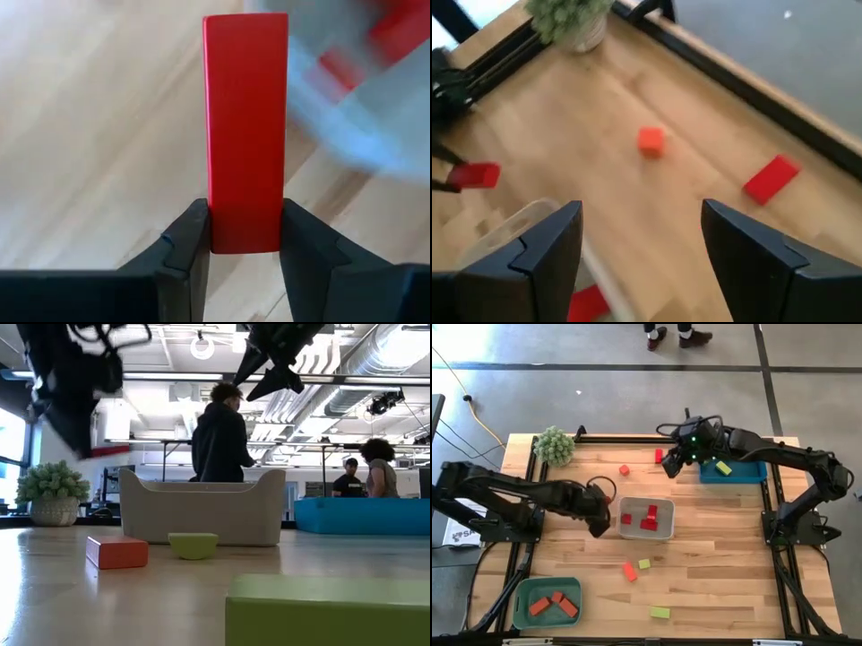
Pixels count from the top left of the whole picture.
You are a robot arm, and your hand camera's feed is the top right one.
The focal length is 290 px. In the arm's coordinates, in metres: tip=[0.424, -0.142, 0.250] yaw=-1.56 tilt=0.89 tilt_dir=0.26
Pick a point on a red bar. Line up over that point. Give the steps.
Red bar: pixel (771, 177)
Spot straight below the gripper: (691, 281)
Gap right in the picture ≈ 0.104 m
Gap up in the picture ≈ 0.109 m
Picture right, in the arm's axes = (cos(yaw), sin(yaw)) = (cos(-1.56), sin(-1.56)) = (0.011, -1.000)
Picture up, in the arm's axes = (-sin(yaw), cos(yaw)) = (1.000, 0.011)
Move = gap right × picture right + gap up × picture up = 0.104 × (0.011, -1.000) + 0.109 × (1.000, 0.011) = (0.110, -0.103) m
Goal = tip + move = (0.424, -0.142) + (0.110, -0.103) = (0.534, -0.245) m
Distance to move = √(0.110² + (-0.103)²) = 0.151 m
Lined up to begin with (within 0.02 m)? 0.151 ≥ 0.02, so no
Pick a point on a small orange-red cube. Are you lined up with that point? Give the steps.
Small orange-red cube: pixel (653, 140)
Spot straight below the gripper: (691, 281)
Gap right in the picture ≈ -0.028 m
Gap up in the picture ≈ 0.167 m
Picture right, in the arm's axes = (cos(yaw), sin(yaw)) = (cos(-1.56), sin(-1.56)) = (0.011, -1.000)
Picture up, in the arm's axes = (-sin(yaw), cos(yaw)) = (1.000, 0.011)
Move = gap right × picture right + gap up × picture up = -0.028 × (0.011, -1.000) + 0.167 × (1.000, 0.011) = (0.167, 0.030) m
Goal = tip + move = (0.424, -0.142) + (0.167, 0.030) = (0.591, -0.112) m
Distance to move = √(0.167² + 0.030²) = 0.170 m
Lined up (within 0.02 m)? 0.170 ≥ 0.02, so no
